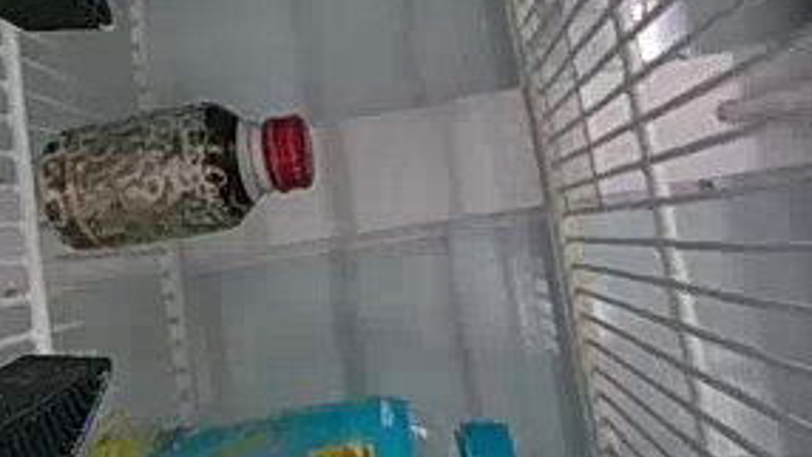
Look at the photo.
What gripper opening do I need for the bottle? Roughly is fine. Around 63 mm, I'd say.
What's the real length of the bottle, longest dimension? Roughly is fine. I'd say 131 mm.
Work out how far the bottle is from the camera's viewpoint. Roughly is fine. About 287 mm.
